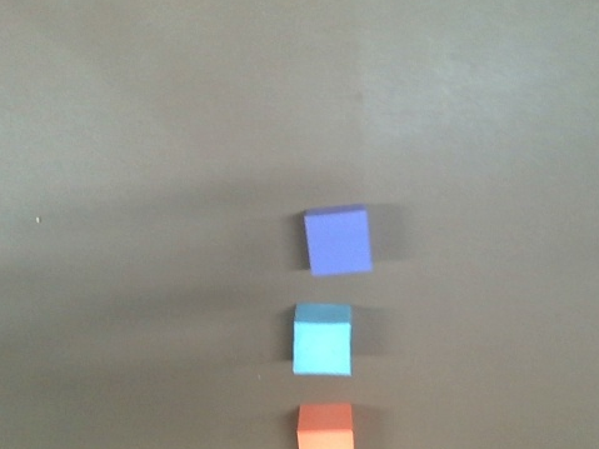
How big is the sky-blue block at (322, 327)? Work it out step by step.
Physical span ≈ 7.8 cm
Edges: (321, 374), (323, 303)
Apparent span = sqrt((323 - 321)^2 + (374 - 303)^2) = 71 px
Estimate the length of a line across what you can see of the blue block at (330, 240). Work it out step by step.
Physical span ≈ 5.9 cm
Edges: (308, 243), (367, 237)
Apparent span = sqrt((367 - 308)^2 + (243 - 237)^2) = 59 px
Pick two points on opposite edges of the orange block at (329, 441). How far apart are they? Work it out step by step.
Physical span ≈ 6.2 cm
Edges: (298, 441), (353, 441)
Apparent span = 353 - 298 = 55 px
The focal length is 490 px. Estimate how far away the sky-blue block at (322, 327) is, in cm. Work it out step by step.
Depth = focal length * physical span / apparent span = 490 * 7.8 / 71 = 53.8 cm
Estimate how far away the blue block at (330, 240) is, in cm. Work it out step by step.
Depth = focal length * physical span / apparent span = 490 * 5.9 / 59 = 49.0 cm
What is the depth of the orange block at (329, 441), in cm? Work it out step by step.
Depth = focal length * physical span / apparent span = 490 * 6.2 / 55 = 55.2 cm
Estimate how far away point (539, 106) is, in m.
0.478
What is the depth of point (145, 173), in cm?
52.1
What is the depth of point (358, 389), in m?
0.587
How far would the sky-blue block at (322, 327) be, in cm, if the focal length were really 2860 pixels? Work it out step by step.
Depth = focal length * physical span / apparent span = 2860 * 7.8 / 71 = 314.2 cm
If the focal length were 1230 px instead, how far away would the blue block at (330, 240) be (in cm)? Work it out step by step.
Depth = focal length * physical span / apparent span = 1230 * 5.9 / 59 = 123.0 cm
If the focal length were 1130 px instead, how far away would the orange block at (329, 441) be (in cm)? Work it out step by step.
Depth = focal length * physical span / apparent span = 1130 * 6.2 / 55 = 127.4 cm
